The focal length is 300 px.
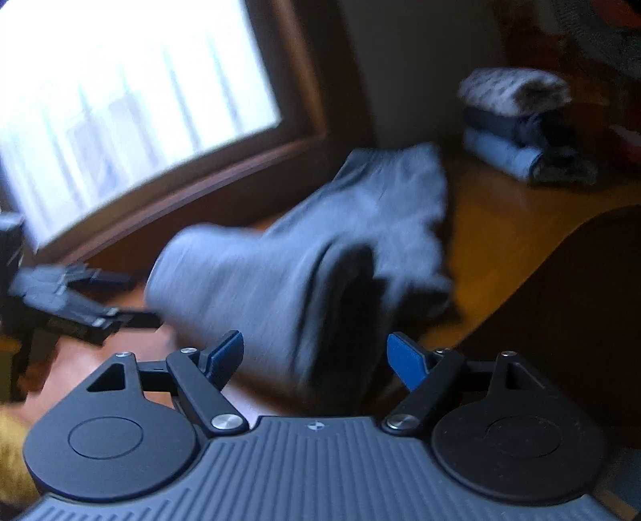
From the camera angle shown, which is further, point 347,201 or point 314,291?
point 347,201

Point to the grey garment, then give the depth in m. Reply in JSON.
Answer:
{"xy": [280, 273], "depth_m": 0.179}

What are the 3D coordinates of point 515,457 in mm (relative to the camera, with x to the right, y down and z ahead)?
(37, 36, 41)

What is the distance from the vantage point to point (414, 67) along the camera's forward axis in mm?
539

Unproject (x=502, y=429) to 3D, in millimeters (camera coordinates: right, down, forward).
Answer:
(39, 34, 50)

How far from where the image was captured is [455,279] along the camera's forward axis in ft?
0.79

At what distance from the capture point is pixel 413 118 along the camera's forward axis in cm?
58.2

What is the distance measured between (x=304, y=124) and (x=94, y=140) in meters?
0.41

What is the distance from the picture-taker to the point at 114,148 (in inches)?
16.09

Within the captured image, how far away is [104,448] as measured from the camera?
40mm

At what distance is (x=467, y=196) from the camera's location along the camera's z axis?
36.6 cm

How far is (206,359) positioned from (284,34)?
0.60m

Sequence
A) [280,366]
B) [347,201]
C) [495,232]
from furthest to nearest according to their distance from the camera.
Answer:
[347,201] > [495,232] > [280,366]

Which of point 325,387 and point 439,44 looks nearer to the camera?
point 325,387

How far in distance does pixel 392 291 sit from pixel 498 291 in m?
0.09

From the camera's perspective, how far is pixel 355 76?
18.30 inches

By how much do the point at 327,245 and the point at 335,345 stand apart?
65 millimetres

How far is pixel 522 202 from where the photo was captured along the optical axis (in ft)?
1.04
